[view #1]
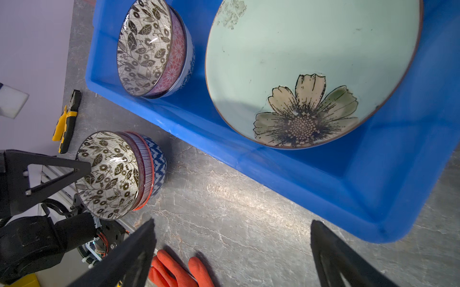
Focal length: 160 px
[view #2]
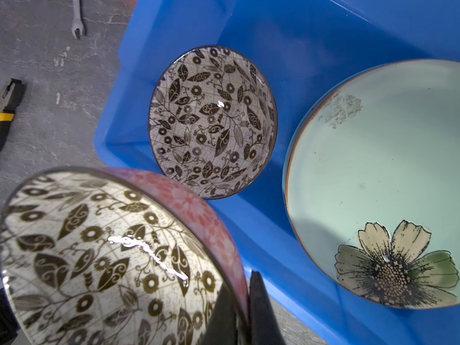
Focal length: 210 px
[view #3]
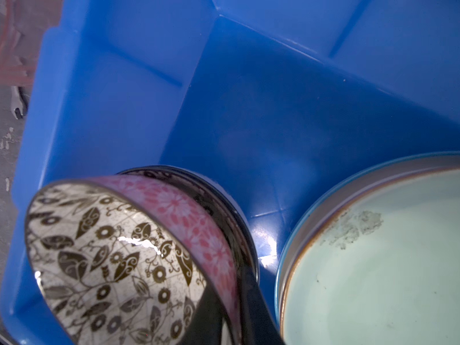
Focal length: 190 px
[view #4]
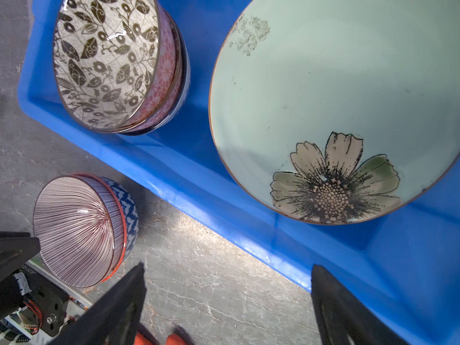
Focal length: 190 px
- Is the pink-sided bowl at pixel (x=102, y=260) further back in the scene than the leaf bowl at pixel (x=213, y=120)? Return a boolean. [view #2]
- false
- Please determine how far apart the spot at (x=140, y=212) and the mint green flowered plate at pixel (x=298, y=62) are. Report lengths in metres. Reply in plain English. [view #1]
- They're about 0.37 m apart.
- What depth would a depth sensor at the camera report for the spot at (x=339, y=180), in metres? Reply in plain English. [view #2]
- Somewhere near 0.19 m.
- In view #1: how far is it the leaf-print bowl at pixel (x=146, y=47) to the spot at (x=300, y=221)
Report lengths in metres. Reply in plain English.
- Approximately 0.32 m.
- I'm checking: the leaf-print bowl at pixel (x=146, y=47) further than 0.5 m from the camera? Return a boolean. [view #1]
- false
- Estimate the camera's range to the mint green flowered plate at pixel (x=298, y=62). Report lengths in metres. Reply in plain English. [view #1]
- It's about 0.17 m away.
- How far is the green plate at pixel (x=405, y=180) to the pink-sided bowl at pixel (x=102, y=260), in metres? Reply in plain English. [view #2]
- 0.24 m
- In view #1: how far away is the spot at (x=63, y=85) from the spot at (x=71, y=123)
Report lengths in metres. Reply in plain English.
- I'd say 0.13 m.
